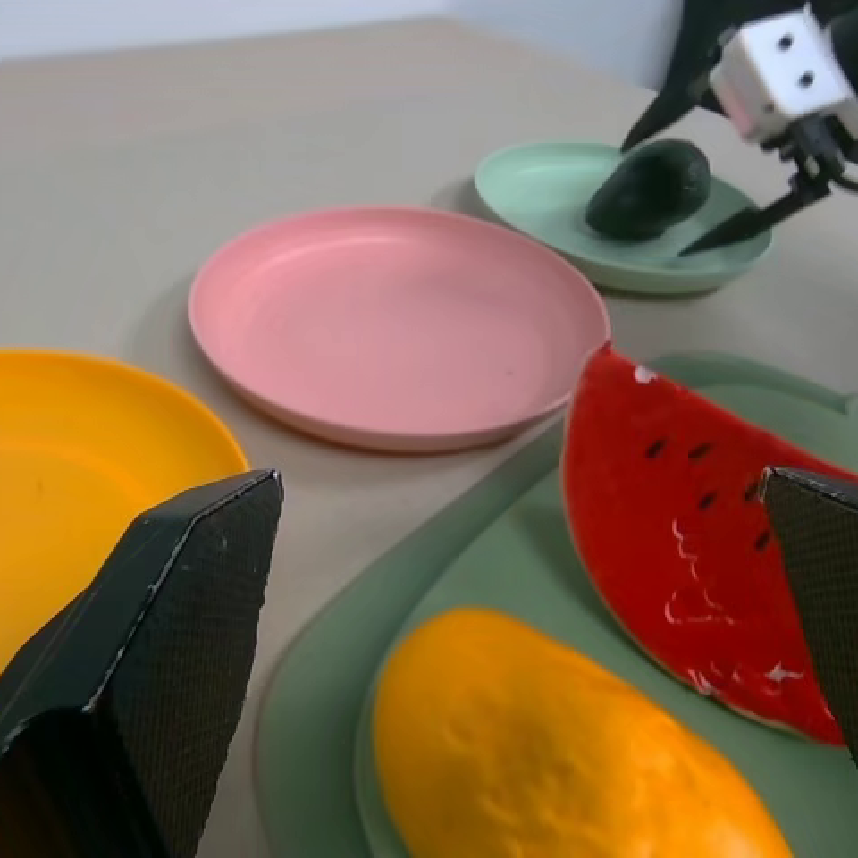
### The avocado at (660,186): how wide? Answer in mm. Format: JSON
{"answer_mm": 49}

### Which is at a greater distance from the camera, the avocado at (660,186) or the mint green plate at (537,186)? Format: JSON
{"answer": "mint green plate"}

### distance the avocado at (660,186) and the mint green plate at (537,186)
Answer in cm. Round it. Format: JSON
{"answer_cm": 10}

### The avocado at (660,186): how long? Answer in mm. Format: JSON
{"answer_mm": 75}

